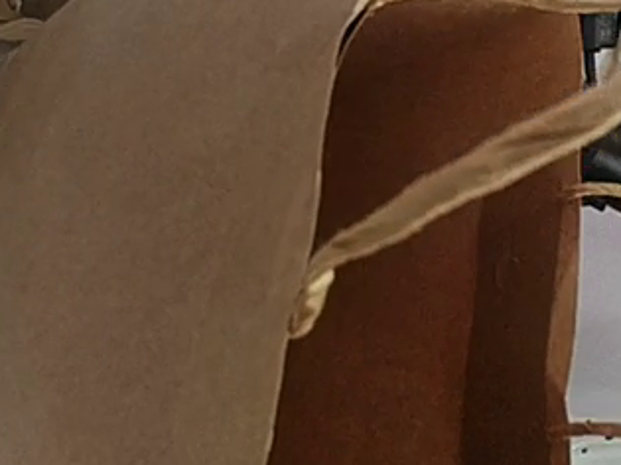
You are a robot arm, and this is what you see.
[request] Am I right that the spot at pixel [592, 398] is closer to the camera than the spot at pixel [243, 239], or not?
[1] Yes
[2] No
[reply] 2
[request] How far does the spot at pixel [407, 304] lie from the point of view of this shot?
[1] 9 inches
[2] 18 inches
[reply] 1
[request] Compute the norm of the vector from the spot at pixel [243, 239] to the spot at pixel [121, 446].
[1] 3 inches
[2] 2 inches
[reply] 2
